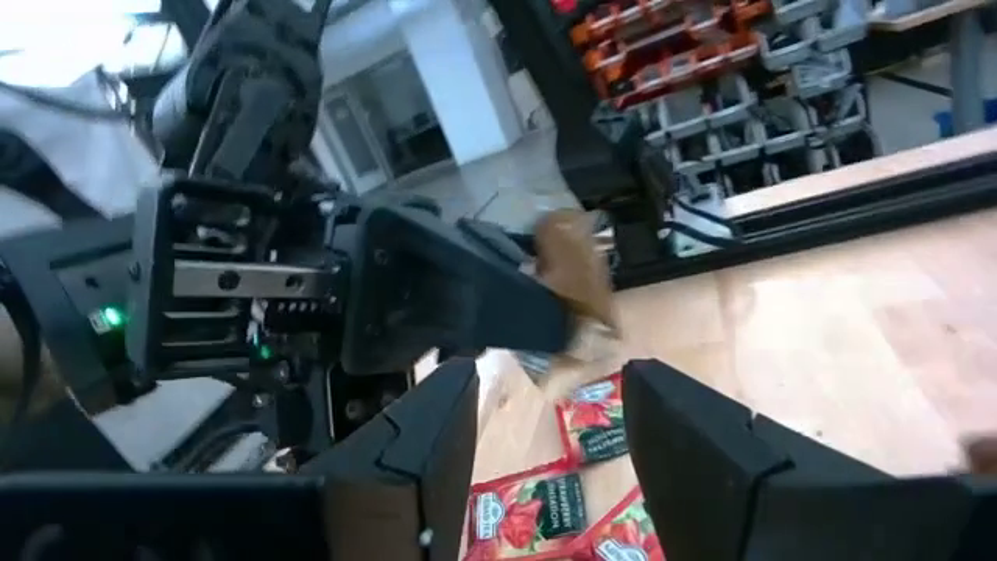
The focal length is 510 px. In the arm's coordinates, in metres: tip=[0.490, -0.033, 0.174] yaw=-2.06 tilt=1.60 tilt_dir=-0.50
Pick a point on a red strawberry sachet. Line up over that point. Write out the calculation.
Red strawberry sachet: at (589, 412)
Where the gripper would land: below the image
Gap right in the image ≈ -0.006 m
Gap up in the image ≈ 0.209 m
Image right, in the arm's axes = (cos(yaw), sin(yaw)) = (cos(-2.06), sin(-2.06)) = (-0.470, -0.883)
Image up, in the arm's axes = (-sin(yaw), cos(yaw)) = (0.883, -0.470)
Move = gap right * image right + gap up * image up = -0.006 * (-0.470, -0.883) + 0.209 * (0.883, -0.470) = (0.187, -0.093) m
New position = tip + move = (0.490, -0.033) + (0.187, -0.093) = (0.677, -0.126) m
Distance to move = sqrt(0.187^2 + (-0.093)^2) = 0.209 m
Already lined up (within 0.02 m)? 0.209 >= 0.02, so no
